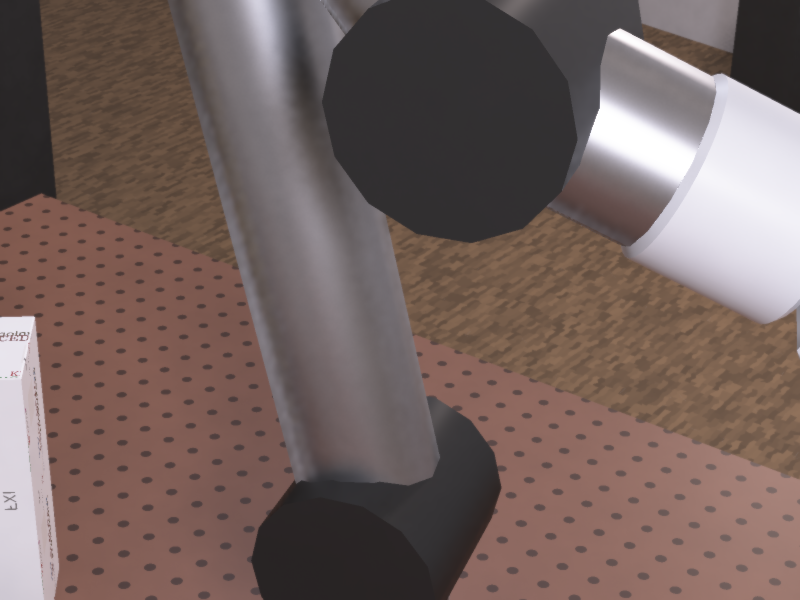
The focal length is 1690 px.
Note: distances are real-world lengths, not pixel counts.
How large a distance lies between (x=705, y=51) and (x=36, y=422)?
2.92 meters

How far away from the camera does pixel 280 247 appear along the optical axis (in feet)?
2.26

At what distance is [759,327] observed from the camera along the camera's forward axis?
8.417ft

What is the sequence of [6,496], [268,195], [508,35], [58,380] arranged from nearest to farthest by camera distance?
1. [508,35]
2. [268,195]
3. [6,496]
4. [58,380]

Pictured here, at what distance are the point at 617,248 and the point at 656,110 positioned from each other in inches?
88.52

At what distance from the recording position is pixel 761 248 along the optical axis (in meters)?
0.57

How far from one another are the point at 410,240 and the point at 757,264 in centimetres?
223.9

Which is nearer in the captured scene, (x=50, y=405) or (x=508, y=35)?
(x=508, y=35)

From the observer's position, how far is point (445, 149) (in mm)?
552

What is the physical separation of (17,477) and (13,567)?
0.06 meters

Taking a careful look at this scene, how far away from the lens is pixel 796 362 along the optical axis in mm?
2475

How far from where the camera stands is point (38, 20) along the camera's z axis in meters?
2.61

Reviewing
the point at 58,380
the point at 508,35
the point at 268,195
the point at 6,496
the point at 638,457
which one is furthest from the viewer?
the point at 58,380

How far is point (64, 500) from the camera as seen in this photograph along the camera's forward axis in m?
1.05

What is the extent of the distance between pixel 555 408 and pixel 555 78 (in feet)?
2.14

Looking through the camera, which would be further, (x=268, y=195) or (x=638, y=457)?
(x=638, y=457)

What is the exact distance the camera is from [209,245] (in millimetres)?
2775

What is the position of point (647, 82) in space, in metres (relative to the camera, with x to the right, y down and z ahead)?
(0.083, -0.073, 0.564)

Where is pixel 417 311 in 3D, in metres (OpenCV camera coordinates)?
(0.027, 0.018, 2.590)

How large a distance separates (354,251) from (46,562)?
0.34 m

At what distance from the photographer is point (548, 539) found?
1.03 metres

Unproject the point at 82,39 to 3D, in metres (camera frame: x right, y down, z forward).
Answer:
(-0.684, -0.561, 3.632)
